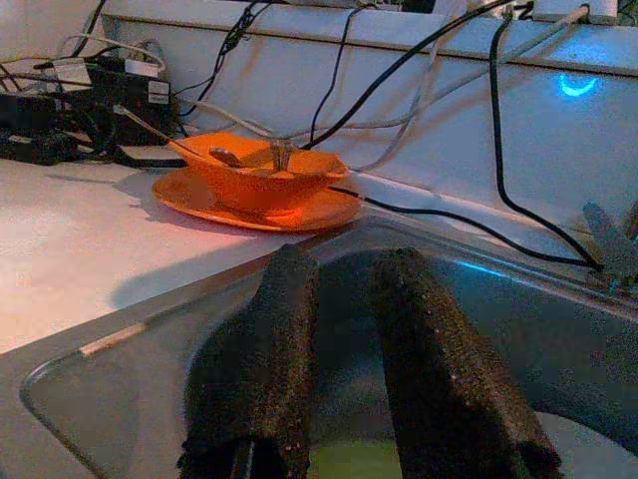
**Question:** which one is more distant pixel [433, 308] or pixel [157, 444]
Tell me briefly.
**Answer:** Pixel [157, 444] is farther.

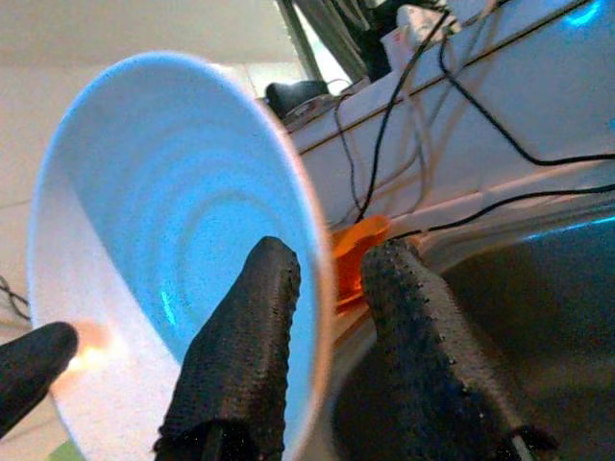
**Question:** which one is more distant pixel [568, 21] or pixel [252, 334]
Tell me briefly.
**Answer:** Pixel [568, 21] is farther.

